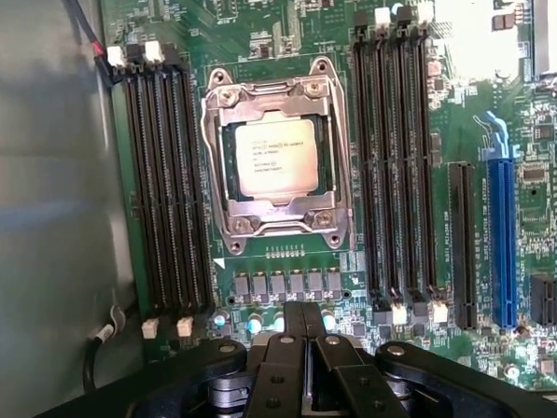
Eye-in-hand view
**Question:** depth from camera for the cpu at (275,155)
Answer in a sentence.
**Answer:** From the look of it, the cpu at (275,155) is 7.7 in from the camera.

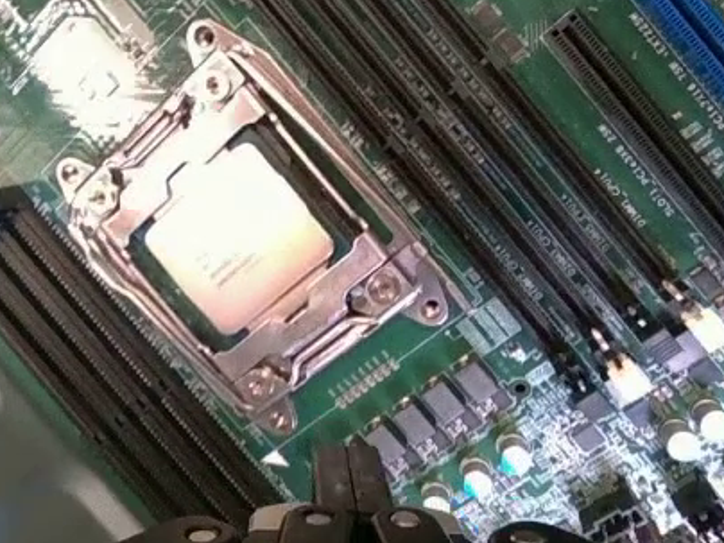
**Question:** depth from camera for the cpu at (226,233)
Answer in a sentence.
**Answer:** From the look of it, the cpu at (226,233) is 7.4 in from the camera.

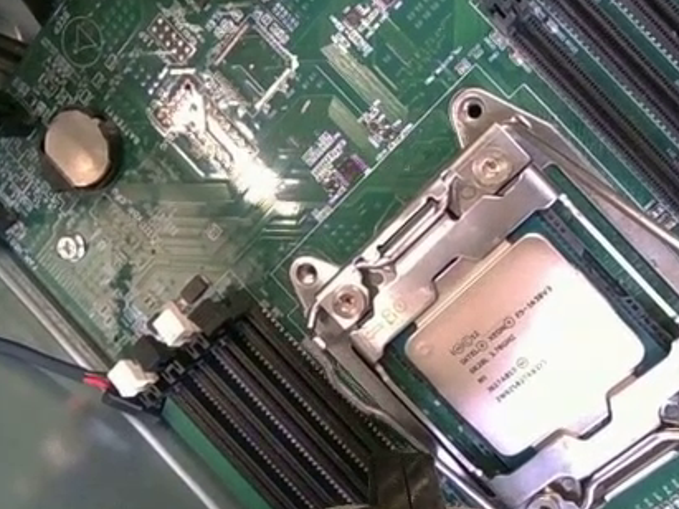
**Question:** depth from camera for the socket at (369,299)
Answer in a sentence.
**Answer:** From the look of it, the socket at (369,299) is 6.2 in from the camera.

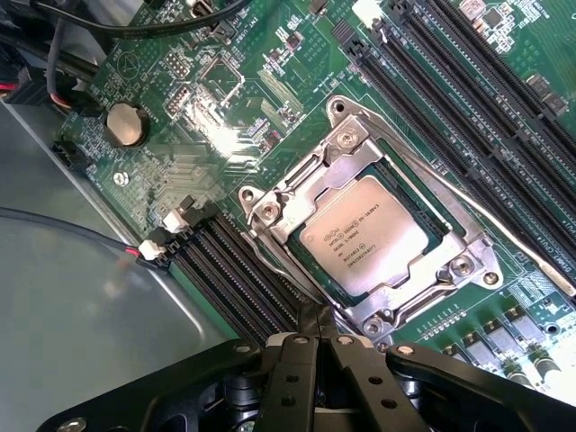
**Question:** depth from camera for the cpu at (364,236)
Answer in a sentence.
**Answer:** From the look of it, the cpu at (364,236) is 5.8 in from the camera.

